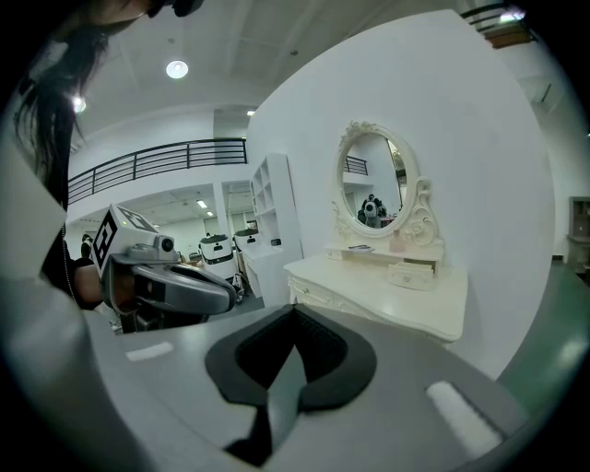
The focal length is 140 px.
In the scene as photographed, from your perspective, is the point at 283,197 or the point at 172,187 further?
the point at 172,187

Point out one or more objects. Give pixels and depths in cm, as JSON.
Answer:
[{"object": "pink bottle", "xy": [400, 242], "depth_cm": 56.5}, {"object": "vanity", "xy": [388, 289], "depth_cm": 45.1}, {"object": "small drawer box", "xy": [411, 274], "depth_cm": 40.1}]

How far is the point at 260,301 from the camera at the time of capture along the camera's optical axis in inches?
74.76

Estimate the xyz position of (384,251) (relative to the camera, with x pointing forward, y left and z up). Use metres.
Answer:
(0.635, -0.456, -0.082)

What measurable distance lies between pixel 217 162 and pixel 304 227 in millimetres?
3448

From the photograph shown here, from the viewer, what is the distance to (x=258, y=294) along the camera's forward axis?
6.569ft

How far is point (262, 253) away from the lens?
1631mm

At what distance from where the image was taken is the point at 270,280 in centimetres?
150.2

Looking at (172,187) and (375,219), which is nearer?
(375,219)

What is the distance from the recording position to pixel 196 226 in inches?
185.07

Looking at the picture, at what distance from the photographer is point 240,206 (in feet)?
14.812

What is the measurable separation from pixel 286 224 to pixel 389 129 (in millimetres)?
1281

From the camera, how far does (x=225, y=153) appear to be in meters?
3.375

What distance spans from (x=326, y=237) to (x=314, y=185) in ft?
1.601

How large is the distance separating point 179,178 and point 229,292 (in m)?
4.260

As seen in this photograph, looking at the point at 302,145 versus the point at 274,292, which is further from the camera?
the point at 274,292

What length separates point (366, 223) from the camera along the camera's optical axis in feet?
2.732

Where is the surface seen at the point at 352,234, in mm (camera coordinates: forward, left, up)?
(912, -392, 4)
